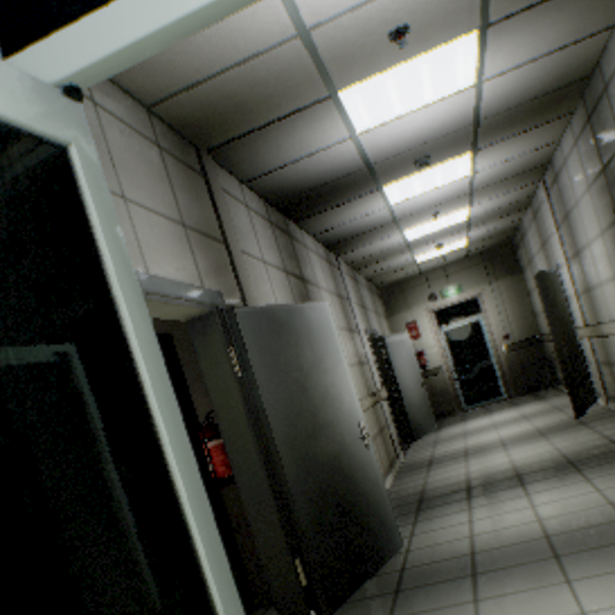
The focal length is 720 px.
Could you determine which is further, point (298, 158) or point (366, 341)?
point (366, 341)

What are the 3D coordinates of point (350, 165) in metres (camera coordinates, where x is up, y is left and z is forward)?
(1.22, -0.35, 7.03)

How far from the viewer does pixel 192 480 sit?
1180 millimetres

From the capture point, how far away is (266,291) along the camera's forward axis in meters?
6.05

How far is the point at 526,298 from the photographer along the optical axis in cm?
1658

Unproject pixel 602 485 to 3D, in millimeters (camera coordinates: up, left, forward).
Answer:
(-1467, -2351, 5853)

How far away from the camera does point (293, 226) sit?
8.42 meters

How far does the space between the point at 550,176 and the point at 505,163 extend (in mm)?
1359

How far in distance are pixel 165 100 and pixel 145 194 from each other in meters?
0.78

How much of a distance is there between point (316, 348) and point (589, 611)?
2626mm

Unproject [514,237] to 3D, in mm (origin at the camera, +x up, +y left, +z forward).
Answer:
(1277, -4213, 16021)

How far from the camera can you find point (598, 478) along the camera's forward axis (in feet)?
20.1

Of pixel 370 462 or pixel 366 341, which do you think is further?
pixel 366 341

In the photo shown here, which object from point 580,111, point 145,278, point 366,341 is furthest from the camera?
point 366,341

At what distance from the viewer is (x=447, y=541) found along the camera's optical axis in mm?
5434

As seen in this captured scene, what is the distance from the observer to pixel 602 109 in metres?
6.92

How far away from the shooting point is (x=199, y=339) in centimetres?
447

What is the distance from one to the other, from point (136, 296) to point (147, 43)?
1.28 feet

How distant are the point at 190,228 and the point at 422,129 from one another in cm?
292

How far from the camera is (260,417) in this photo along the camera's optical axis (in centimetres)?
444

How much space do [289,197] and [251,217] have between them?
3.39ft

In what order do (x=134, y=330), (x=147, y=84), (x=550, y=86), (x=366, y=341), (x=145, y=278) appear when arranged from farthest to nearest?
(x=366, y=341)
(x=550, y=86)
(x=147, y=84)
(x=145, y=278)
(x=134, y=330)
